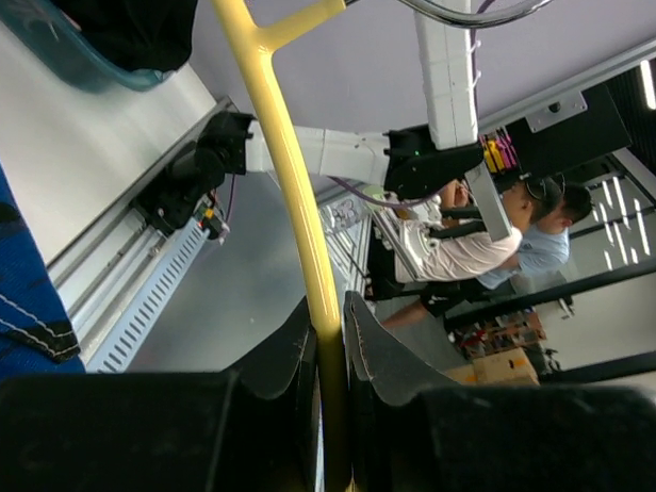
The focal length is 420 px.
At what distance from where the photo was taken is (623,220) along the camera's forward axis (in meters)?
4.591

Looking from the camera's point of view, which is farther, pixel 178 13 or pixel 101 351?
pixel 178 13

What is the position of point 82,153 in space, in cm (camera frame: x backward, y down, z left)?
(-50.5, -11.3, 30.0)

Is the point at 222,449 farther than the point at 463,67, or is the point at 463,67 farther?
the point at 463,67

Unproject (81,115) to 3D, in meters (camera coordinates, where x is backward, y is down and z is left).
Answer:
(-0.524, -0.165, 0.313)

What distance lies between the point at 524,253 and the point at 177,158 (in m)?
2.060

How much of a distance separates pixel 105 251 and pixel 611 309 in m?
5.316

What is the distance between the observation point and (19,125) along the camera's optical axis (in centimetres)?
44.8

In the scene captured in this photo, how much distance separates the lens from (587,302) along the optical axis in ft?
15.522

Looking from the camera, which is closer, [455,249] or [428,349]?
[455,249]

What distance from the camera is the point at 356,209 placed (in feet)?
3.367

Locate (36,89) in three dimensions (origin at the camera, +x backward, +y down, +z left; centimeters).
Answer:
(-48.1, -18.2, 33.9)

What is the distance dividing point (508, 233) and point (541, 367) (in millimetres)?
4500

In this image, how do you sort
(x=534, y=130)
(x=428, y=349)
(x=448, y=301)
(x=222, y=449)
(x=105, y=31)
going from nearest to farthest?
(x=222, y=449) < (x=105, y=31) < (x=534, y=130) < (x=448, y=301) < (x=428, y=349)

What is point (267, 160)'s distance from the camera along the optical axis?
0.567 metres

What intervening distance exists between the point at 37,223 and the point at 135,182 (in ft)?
0.511

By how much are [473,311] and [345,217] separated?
483.2 cm

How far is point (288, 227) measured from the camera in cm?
90.4

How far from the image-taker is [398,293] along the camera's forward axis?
2.023m

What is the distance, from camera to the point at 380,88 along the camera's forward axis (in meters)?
0.819

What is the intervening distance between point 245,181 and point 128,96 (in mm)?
263

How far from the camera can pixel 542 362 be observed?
4.790 meters

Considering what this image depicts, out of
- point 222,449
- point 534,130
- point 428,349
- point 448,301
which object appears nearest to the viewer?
point 222,449
